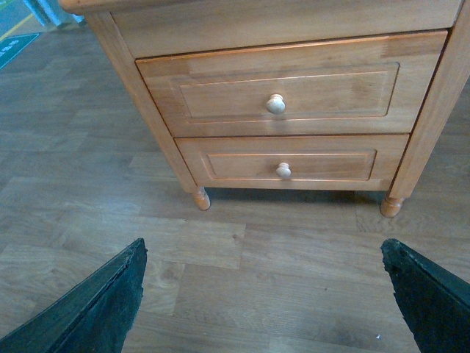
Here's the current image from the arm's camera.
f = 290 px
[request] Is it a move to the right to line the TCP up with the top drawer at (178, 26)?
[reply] no
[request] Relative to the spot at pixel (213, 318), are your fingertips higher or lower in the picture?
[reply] higher
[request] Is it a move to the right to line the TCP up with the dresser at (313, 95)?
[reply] yes
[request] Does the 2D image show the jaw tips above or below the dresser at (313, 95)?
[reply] below
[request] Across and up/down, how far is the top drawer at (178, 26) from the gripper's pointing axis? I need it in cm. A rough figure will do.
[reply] left by 8 cm and up by 6 cm
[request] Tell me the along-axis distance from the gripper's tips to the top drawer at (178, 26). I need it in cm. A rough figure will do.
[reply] 31 cm
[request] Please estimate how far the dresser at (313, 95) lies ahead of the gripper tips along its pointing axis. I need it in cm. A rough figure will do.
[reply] 31 cm
